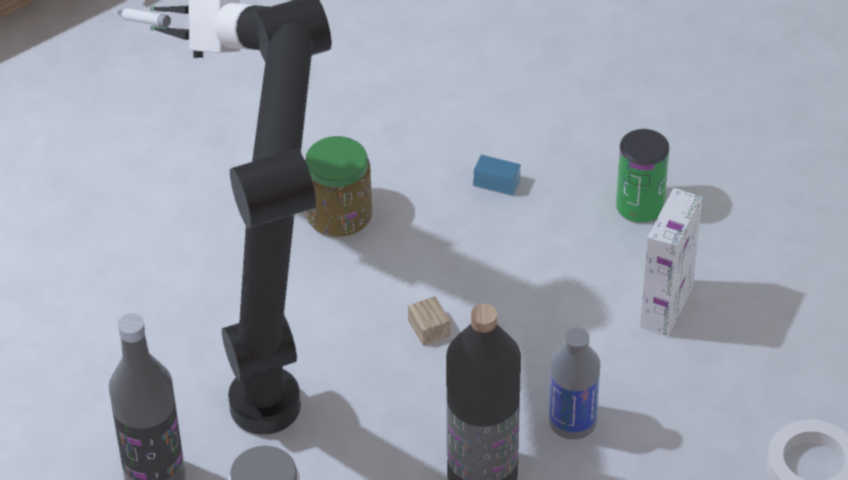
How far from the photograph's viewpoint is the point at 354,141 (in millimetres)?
3332

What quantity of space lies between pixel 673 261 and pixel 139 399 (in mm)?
694

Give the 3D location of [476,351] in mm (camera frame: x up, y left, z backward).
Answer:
(-129, -61, -2894)

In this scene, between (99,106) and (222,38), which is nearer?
(222,38)

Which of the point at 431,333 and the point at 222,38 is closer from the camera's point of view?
the point at 222,38

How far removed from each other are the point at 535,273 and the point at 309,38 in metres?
0.573

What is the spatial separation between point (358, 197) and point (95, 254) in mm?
363

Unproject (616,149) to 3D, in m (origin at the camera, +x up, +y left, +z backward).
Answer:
(0.125, -0.266, -3.472)

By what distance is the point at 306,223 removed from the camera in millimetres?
3389

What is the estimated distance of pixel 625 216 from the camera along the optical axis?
3.379 meters

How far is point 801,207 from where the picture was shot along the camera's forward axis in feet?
11.145

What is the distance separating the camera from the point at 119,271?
3336 millimetres

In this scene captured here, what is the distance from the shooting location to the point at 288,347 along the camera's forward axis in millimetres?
3063

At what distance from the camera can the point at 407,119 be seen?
3.515 metres

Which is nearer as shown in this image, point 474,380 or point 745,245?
point 474,380

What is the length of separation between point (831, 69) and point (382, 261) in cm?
72.7

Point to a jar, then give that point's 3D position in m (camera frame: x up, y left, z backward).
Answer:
[340, 186], at (0.070, 0.110, -3.295)

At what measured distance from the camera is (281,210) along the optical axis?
2688 mm
